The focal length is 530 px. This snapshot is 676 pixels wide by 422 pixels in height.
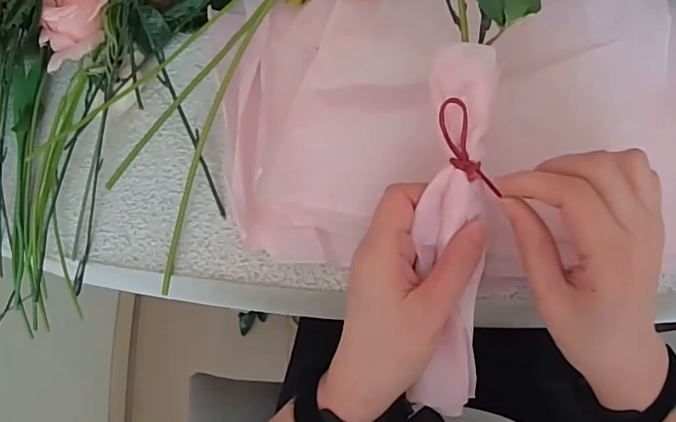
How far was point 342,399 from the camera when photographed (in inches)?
11.13

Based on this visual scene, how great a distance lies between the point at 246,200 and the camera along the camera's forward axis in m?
0.346

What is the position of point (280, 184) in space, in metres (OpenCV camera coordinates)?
(-0.037, -0.017, 0.338)

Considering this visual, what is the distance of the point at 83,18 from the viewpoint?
1.219 feet

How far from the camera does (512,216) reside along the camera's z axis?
0.261m

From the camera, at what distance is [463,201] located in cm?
28.3

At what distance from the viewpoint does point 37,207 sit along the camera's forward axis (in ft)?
1.256

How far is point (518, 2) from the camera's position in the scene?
0.278 m

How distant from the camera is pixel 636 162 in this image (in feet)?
0.759

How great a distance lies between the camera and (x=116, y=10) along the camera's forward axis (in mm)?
379

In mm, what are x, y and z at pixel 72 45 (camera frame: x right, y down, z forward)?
(-224, -129, 379)

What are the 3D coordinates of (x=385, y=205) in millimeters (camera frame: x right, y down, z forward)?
(26, -3, 291)
